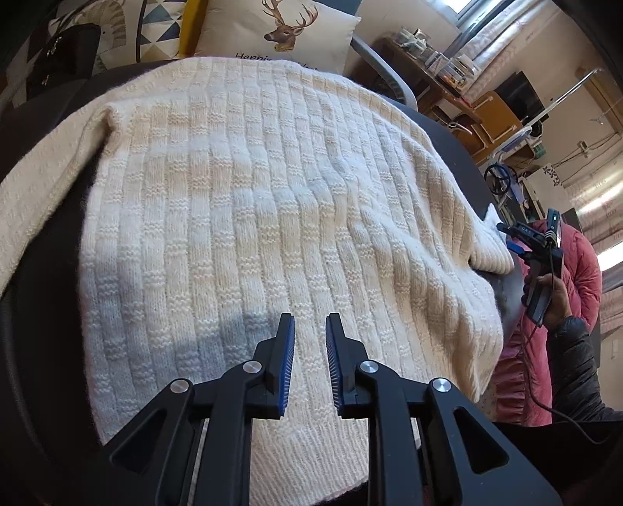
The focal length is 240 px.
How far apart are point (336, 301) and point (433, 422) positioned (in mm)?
125

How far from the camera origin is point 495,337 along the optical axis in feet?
0.661

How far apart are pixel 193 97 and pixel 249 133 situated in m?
0.084

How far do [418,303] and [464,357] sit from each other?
3.26 inches

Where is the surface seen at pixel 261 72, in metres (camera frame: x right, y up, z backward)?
(-0.064, 0.249, -0.242)

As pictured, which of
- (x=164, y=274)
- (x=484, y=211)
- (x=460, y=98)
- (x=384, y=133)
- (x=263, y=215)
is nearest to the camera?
(x=164, y=274)

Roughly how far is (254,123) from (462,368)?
32.8 centimetres

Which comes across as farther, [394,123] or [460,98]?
[460,98]

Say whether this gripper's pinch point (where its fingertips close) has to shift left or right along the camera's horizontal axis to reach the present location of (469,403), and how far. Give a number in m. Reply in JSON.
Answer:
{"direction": "right", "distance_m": 0.052}

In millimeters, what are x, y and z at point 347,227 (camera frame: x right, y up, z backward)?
(33, 27, -201)

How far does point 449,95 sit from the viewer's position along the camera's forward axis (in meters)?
0.718

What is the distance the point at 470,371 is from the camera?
0.611 ft

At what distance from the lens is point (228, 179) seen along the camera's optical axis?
0.174 m

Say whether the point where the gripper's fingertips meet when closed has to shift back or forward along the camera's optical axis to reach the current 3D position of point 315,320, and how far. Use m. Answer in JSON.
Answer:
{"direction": "forward", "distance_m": 0.033}

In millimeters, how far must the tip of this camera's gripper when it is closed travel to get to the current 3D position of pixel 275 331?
31

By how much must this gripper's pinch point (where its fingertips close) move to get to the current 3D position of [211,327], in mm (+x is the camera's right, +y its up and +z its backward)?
(-60, -7, -4)

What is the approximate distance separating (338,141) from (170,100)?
19.0cm

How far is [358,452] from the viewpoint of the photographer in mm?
135

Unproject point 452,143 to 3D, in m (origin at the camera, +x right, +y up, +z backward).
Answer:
(0.357, 0.288, -0.465)

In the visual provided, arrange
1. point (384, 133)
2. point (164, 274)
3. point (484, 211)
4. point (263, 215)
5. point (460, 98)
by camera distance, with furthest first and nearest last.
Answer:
point (460, 98) > point (484, 211) > point (384, 133) > point (263, 215) > point (164, 274)

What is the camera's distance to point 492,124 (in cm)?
132.4

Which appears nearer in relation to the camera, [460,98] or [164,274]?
[164,274]

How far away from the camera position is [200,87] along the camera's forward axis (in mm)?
195

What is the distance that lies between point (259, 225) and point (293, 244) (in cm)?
2.9

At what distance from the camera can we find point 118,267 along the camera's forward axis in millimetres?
117

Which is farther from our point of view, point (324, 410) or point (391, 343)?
point (391, 343)

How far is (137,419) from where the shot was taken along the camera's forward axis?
4.5cm
